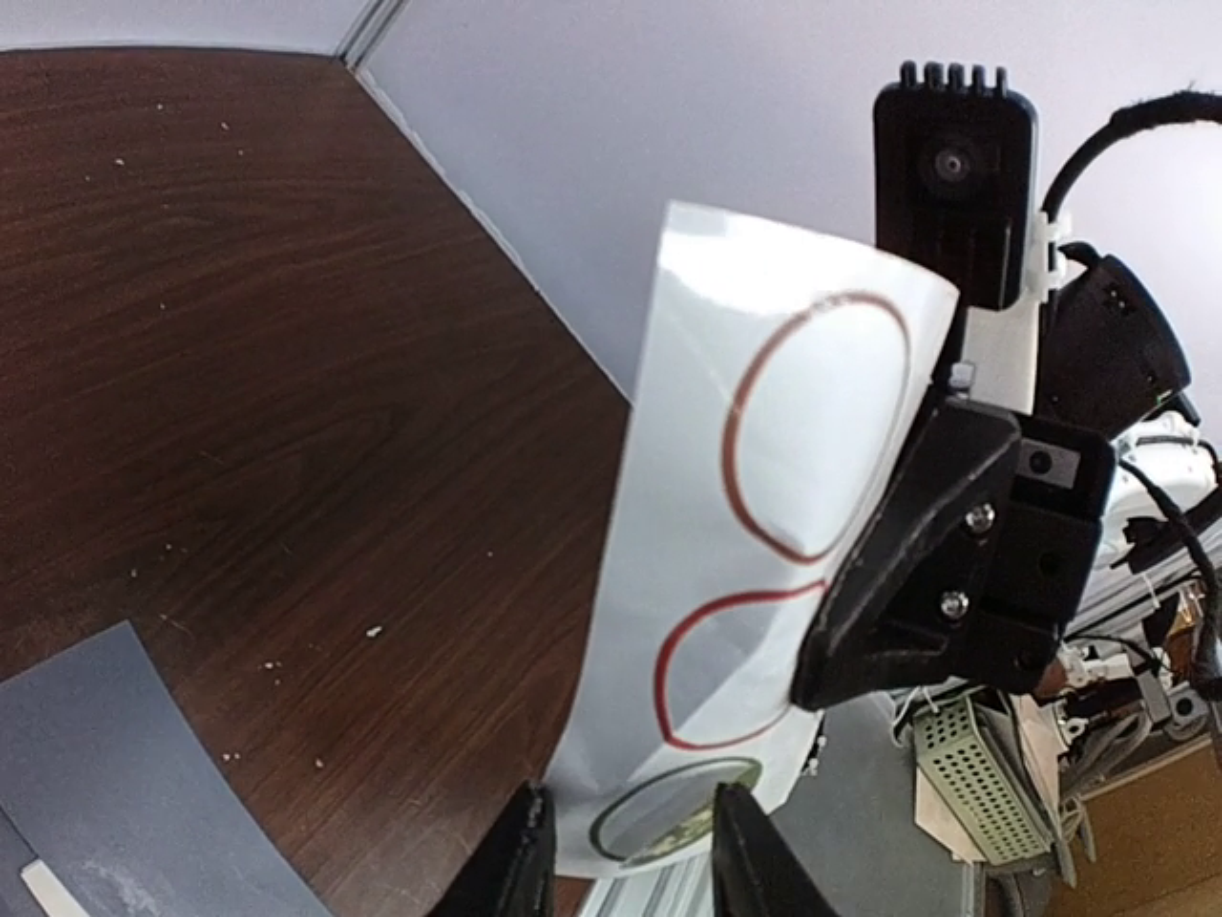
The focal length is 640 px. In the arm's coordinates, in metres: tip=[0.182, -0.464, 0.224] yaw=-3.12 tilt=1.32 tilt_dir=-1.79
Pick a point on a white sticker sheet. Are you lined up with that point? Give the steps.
White sticker sheet: at (764, 478)
Going straight down, the gripper lands at: (634, 811)
Error right in the image ~ -0.031 m, ignoring height (the point only appears right of the landing spot because of the viewpoint)
Error up in the image ~ 0.015 m
Image right, in the arm's axes = (cos(yaw), sin(yaw)) = (cos(-3.12), sin(-3.12)) = (-1.000, -0.022)
Image up, in the arm's axes = (-sin(yaw), cos(yaw)) = (0.022, -1.000)
Move = error right * image right + error up * image up = -0.031 * (-1.000, -0.022) + 0.015 * (0.022, -1.000) = (0.031, -0.014) m
Goal = tip + move = (0.182, -0.464) + (0.031, -0.014) = (0.213, -0.478) m
Length of the move = sqrt(0.031**2 + (-0.014)**2) = 0.034 m
Lined up (within 0.02 m)? 0.034 >= 0.02, so no
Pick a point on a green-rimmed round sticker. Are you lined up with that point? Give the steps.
Green-rimmed round sticker: at (669, 812)
Going straight down, the gripper lands at: (634, 811)
Error right in the image ~ 0.004 m
Error up in the image ~ 0.000 m
Image right, in the arm's axes = (cos(yaw), sin(yaw)) = (cos(-3.12), sin(-3.12)) = (-1.000, -0.022)
Image up, in the arm's axes = (-sin(yaw), cos(yaw)) = (0.022, -1.000)
Move = error right * image right + error up * image up = 0.004 * (-1.000, -0.022) + 0.000 * (0.022, -1.000) = (-0.004, 0.000) m
Goal = tip + move = (0.182, -0.464) + (-0.004, 0.000) = (0.178, -0.464) m
Length of the move = sqrt((-0.004)**2 + 0.000**2) = 0.004 m
Lined up (within 0.02 m)? 0.004 < 0.02, so yes
